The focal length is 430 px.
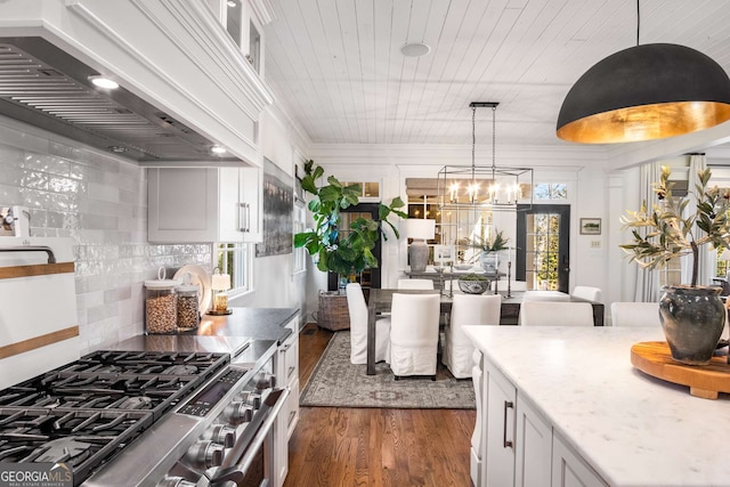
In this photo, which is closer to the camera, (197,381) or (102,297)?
(197,381)

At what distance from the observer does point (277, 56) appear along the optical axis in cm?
357

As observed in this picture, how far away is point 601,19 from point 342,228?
4772 millimetres

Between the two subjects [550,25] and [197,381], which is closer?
[197,381]

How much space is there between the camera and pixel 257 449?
1.56 m

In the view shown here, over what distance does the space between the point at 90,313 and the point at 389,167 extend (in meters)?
5.65

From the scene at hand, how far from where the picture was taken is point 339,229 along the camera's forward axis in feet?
23.0

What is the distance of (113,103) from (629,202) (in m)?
7.56

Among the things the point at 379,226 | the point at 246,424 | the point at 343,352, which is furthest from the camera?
the point at 379,226

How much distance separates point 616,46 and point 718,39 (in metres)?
0.70

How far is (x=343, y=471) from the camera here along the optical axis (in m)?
2.55

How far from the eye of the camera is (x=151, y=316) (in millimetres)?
2094

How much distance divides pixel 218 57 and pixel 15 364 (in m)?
1.22

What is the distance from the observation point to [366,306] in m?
4.98

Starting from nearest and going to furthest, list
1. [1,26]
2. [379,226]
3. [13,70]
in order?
[1,26]
[13,70]
[379,226]

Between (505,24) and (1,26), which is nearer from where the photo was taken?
(1,26)

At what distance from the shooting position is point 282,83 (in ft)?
13.8

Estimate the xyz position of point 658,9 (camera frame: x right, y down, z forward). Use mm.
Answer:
(1897, -1510, 2771)

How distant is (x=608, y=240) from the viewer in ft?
22.6

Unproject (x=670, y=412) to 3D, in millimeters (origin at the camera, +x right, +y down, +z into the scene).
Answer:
(872, 482, 1227)

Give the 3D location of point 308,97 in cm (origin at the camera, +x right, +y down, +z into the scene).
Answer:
(-61, -158, 463)

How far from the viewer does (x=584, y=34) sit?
123 inches

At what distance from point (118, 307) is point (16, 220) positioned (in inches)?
26.8
